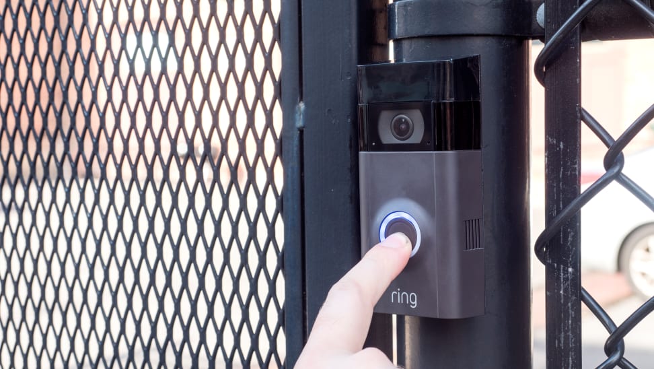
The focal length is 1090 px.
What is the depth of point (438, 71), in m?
0.536
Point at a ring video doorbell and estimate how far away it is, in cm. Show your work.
Location: (425, 181)
Opposite edges: (413, 64), (439, 316)
Size in pixels = sqrt((439 - 413)**2 + (316 - 64)**2) = 253 px
Real size ~ 12.6 cm
Depth = focal length * real size / size in pixels = 1090 * 12.6 / 253 = 54.3 cm
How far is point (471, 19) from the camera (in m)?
0.544
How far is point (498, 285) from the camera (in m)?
0.556
